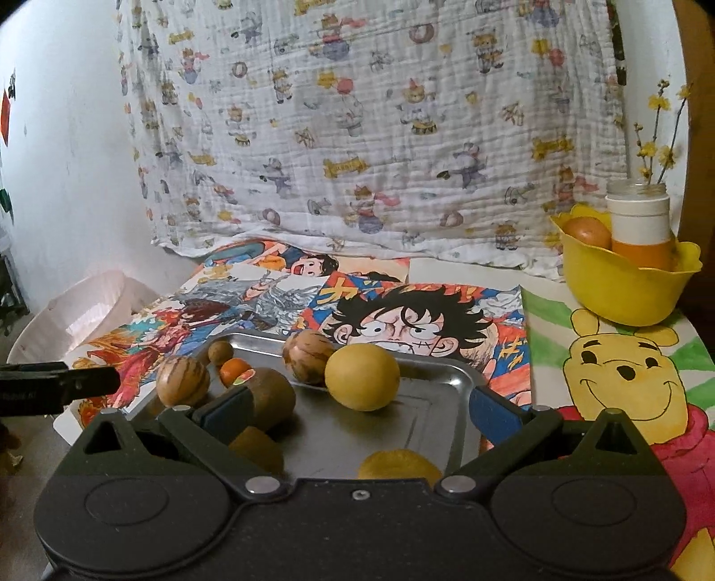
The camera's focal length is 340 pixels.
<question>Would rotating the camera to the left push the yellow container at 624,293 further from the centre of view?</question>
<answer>yes</answer>
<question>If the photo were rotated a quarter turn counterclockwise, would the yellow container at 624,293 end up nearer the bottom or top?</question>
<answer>top</answer>
